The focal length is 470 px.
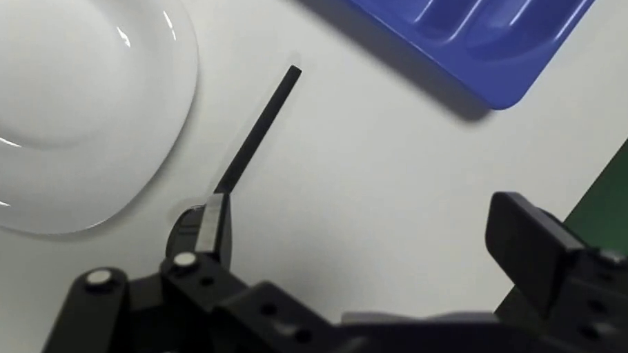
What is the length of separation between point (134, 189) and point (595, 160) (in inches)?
15.76

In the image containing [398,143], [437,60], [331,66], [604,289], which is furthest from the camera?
[398,143]

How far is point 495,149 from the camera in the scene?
1.394ft

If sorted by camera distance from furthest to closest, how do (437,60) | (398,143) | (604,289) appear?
(398,143), (437,60), (604,289)

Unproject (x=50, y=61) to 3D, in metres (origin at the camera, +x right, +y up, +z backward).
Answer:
(-0.190, 0.083, -0.320)

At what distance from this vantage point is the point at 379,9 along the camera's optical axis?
0.323 metres

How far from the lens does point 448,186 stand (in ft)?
1.401

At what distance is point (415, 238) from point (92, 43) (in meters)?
0.313

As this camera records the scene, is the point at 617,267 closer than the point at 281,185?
Yes

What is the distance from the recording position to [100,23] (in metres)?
0.319

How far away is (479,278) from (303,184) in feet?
0.655

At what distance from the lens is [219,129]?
366mm

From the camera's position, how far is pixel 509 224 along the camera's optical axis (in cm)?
15.5

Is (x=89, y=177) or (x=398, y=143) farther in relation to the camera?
(x=398, y=143)

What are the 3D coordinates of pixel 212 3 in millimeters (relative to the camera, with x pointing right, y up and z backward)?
(-74, 127, -334)

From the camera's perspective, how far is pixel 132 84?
334 millimetres

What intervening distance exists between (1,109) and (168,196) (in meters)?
0.137

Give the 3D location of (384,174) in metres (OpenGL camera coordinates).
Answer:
(0.058, 0.002, -0.410)

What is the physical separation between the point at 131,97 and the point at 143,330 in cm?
26.5

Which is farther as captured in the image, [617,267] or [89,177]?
[89,177]

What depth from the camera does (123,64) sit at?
33.1cm

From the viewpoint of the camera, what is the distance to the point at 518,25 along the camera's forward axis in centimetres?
37.3

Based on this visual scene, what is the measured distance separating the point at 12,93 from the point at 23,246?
124mm
